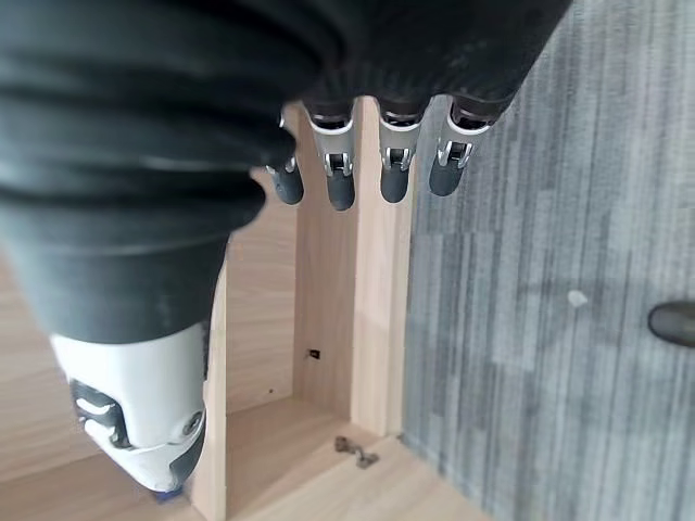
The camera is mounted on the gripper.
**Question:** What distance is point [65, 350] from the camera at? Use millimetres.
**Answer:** 48

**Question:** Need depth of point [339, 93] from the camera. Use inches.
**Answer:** 3.0

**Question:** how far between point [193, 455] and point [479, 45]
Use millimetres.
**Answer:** 97

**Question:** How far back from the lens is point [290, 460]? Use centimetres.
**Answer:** 63.8

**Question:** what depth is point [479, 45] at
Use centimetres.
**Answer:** 6.3

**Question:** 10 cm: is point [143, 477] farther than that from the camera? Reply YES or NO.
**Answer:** NO

